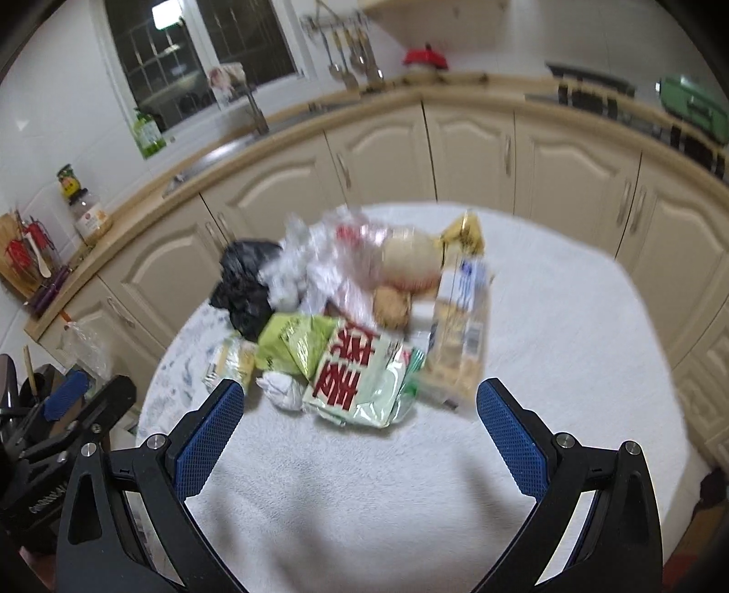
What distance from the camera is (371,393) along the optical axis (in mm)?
183

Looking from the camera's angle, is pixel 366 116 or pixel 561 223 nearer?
pixel 561 223

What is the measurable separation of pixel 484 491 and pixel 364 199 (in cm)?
96.6

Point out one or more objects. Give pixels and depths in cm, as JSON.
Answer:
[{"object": "tall carton", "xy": [460, 338], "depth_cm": 19.0}, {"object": "black bag", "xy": [246, 283], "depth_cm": 26.6}]

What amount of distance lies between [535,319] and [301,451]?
0.22 meters

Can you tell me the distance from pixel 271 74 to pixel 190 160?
0.60m

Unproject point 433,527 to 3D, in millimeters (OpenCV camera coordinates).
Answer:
(48, 143, 129)

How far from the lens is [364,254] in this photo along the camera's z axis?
0.23m

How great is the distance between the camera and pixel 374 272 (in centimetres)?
23.7

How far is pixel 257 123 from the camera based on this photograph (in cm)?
98.5

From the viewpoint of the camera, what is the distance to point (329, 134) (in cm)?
77.7

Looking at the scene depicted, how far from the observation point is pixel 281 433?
7.96 inches

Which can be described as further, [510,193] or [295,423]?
[510,193]

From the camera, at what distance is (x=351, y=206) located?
957 mm

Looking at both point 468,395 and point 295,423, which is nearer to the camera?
point 468,395

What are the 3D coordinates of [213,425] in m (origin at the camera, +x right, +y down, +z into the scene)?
(-0.049, 0.043, 0.080)

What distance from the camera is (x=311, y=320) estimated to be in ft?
0.69

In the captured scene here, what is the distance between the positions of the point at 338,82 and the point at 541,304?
4.882ft
